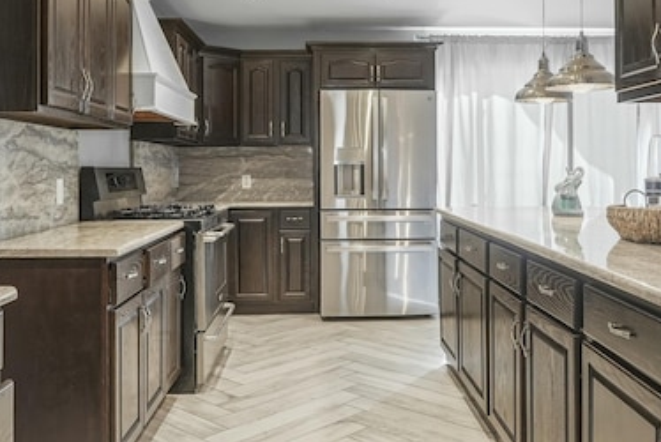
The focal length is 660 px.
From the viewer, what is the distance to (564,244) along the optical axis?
2.17m

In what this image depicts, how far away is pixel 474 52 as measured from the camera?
6.05m

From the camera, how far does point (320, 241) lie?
215 inches

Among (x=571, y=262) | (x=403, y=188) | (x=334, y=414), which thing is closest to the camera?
(x=571, y=262)

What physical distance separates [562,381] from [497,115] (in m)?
4.38

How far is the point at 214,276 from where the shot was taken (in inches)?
161

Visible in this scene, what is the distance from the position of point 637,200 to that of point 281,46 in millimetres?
3506

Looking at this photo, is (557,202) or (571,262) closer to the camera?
(571,262)

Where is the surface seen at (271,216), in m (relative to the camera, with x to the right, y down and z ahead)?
(-0.50, -0.04, 5.56)

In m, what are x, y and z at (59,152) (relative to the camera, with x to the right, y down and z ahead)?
(-1.34, -0.34, 3.24)

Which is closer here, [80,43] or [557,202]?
[80,43]

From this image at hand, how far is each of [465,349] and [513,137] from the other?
10.6 feet

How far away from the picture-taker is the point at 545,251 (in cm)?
207

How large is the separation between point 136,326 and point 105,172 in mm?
1274

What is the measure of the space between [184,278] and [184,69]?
2098 mm

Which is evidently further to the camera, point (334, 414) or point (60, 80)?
point (334, 414)

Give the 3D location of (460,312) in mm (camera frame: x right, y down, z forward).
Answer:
(678, 469, 3458)

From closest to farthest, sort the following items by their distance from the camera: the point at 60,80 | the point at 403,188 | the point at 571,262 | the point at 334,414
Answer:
the point at 571,262 < the point at 60,80 < the point at 334,414 < the point at 403,188

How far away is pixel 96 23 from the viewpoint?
9.48ft

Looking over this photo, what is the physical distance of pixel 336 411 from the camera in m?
3.39

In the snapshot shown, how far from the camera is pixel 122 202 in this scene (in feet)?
12.9

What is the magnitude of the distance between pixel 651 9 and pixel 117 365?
2248 millimetres

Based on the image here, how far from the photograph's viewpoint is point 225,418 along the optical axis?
331 cm
